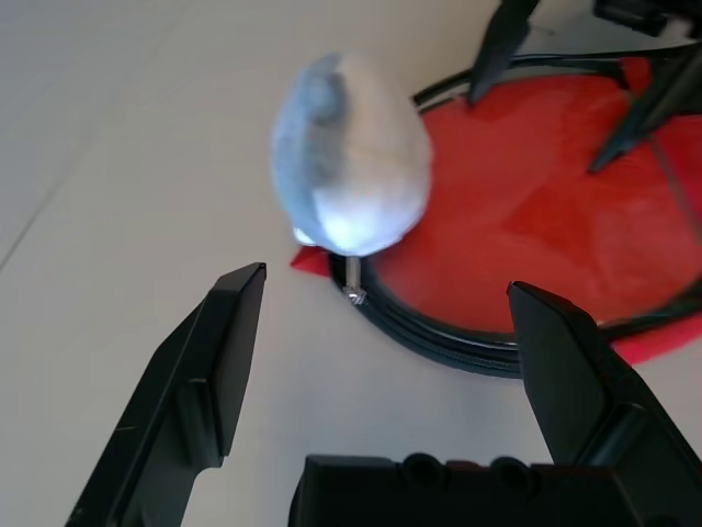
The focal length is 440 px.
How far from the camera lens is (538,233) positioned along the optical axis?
0.215 m

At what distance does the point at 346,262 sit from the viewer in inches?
8.80

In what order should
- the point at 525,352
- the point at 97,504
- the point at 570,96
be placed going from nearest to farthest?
the point at 97,504
the point at 525,352
the point at 570,96

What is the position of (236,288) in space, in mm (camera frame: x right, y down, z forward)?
(-28, 5, 105)

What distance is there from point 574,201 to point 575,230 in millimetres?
17

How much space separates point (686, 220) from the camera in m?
0.197

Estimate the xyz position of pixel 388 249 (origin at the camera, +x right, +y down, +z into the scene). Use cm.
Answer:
(2.0, -0.9, 22.8)

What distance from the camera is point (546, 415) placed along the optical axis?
0.331 ft

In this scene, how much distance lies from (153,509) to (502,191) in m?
0.211

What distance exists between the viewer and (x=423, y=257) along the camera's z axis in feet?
0.732

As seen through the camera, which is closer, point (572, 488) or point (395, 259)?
point (572, 488)

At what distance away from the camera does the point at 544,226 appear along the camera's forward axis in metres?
0.215

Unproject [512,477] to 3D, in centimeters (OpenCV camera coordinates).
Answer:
(2.3, 3.0, 6.1)

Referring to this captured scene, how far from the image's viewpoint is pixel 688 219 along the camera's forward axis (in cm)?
19.7

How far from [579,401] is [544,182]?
16.4 cm

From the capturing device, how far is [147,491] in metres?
0.064

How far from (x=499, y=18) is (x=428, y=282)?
0.153m

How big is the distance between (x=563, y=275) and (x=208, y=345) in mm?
173

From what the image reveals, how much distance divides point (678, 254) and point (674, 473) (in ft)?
0.524

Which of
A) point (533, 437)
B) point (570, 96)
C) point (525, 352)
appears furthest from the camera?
point (570, 96)

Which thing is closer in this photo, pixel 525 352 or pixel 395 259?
pixel 525 352

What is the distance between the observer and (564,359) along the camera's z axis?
0.095 metres

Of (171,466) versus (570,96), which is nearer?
(171,466)
